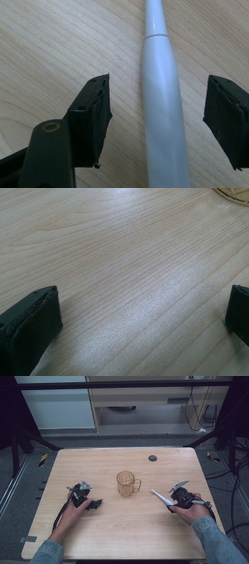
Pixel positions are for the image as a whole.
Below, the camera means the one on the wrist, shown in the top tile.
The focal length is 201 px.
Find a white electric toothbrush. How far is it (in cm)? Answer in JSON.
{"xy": [160, 105], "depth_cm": 12.0}
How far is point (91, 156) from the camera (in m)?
0.073
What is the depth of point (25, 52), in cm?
13.9
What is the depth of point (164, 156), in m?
0.115
